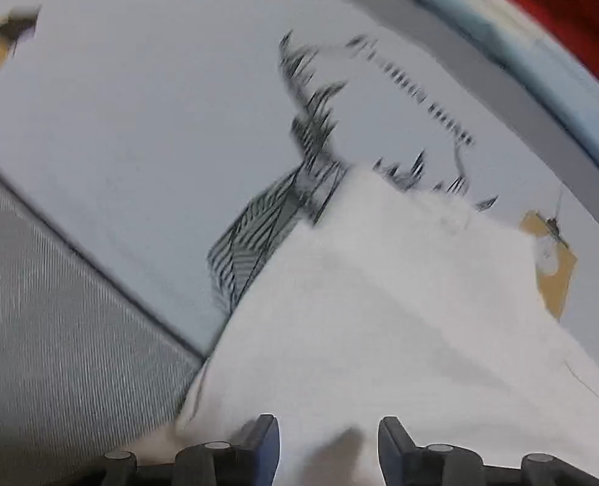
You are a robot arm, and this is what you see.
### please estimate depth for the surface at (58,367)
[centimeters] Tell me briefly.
From the lens, the surface at (58,367) is about 16.3 cm away.

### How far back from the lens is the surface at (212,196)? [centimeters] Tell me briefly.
The camera sees the surface at (212,196) at a depth of 22.5 cm.

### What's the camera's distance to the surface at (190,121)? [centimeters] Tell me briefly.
The surface at (190,121) appears at a camera distance of 24.2 cm.

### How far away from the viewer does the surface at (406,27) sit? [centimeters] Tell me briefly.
From the viewpoint of this photo, the surface at (406,27) is 38.1 cm away.

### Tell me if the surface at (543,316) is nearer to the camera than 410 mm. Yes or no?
yes

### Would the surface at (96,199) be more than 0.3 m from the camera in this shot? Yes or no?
no

